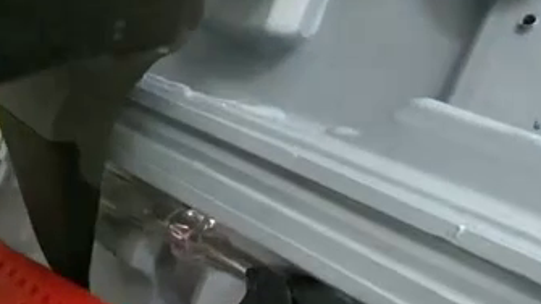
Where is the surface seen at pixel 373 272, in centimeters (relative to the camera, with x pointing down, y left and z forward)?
(2.1, -1.8, 9.1)

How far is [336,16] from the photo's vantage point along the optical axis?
0.365 ft

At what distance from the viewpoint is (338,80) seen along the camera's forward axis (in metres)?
0.110

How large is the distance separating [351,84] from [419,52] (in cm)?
1.4

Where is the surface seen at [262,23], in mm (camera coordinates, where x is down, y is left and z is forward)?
(-26, 2, 110)

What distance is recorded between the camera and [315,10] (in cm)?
11.1

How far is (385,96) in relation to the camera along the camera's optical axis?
105 mm

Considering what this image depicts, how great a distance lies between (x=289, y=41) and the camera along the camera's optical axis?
0.369ft

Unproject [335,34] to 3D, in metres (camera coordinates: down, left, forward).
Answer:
(-0.024, -0.013, 0.111)

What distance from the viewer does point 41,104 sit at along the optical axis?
0.100 metres

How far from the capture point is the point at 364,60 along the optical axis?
0.354ft

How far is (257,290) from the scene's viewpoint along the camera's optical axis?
9.0cm

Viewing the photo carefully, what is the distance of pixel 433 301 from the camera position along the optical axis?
86mm
